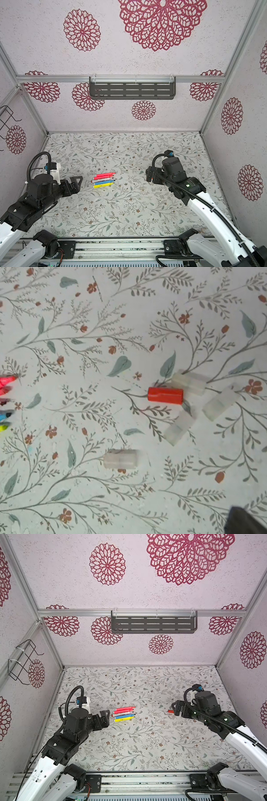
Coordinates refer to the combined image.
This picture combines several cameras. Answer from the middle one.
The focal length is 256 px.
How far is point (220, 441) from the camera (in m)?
0.267
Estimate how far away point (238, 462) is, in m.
0.257
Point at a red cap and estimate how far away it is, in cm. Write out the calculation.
Location: (165, 396)
Edges: (147, 393), (183, 397)
Apparent size = sqrt((183 - 147)^2 + (397 - 393)^2) = 36 px
Actual size: about 3.9 cm
Distance = focal length * actual size / apparent size = 256 * 3.9 / 36 = 27.7 cm
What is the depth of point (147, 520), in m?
0.272
